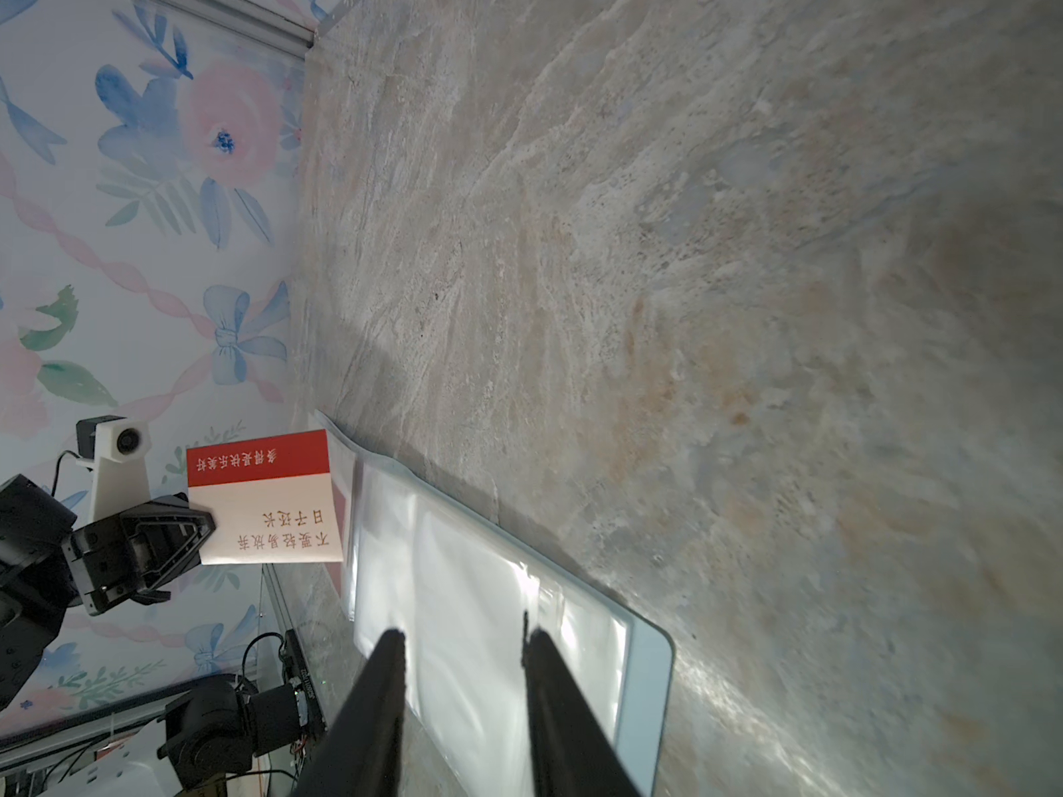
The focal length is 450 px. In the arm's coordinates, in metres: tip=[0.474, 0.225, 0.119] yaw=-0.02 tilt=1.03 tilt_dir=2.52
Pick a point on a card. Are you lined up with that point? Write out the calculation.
Card: at (264, 483)
Going straight down, the gripper lands at: (720, 561)
Error right in the picture ≈ -0.297 m
Error up in the picture ≈ -0.001 m
Picture right, in the arm's axes = (cos(yaw), sin(yaw)) = (cos(-0.02), sin(-0.02)) = (1.000, -0.020)
Picture up, in the arm's axes = (-sin(yaw), cos(yaw)) = (0.020, 1.000)
Move = error right × picture right + error up × picture up = -0.297 × (1.000, -0.020) + (-0.001) × (0.020, 1.000) = (-0.297, 0.005) m
Target = tip + move = (0.474, 0.225) + (-0.297, 0.005) = (0.177, 0.230) m
Distance to move = √((-0.297)² + 0.005²) = 0.297 m
Lined up (within 0.02 m)? 0.297 ≥ 0.02, so no
